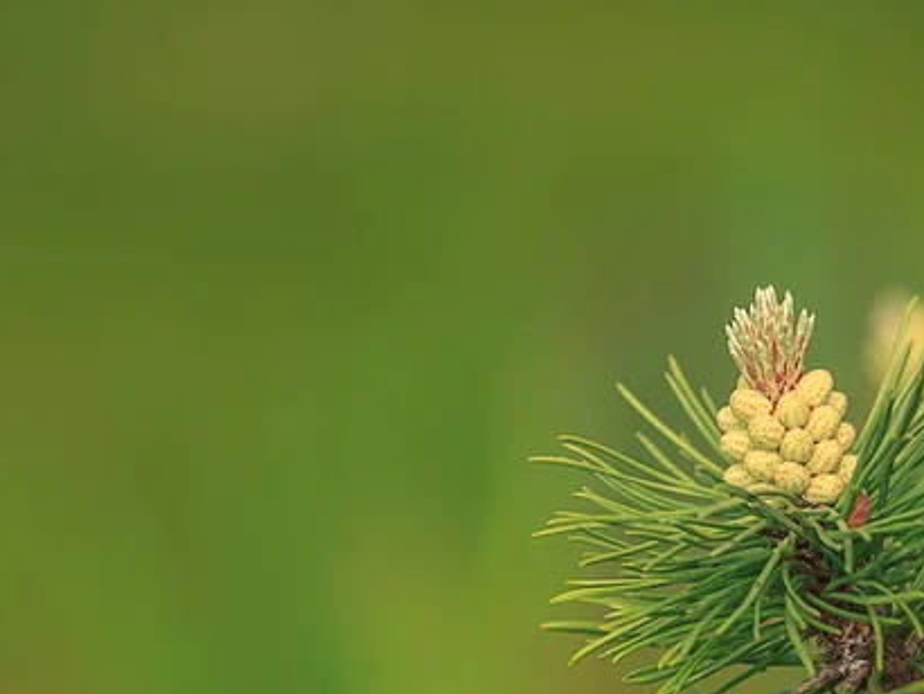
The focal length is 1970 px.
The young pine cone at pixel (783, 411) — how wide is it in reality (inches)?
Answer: 0.8 inches.
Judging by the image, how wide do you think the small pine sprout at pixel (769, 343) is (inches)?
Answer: 0.5 inches.
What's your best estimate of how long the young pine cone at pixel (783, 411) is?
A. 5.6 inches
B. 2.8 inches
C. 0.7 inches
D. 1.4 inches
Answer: D.
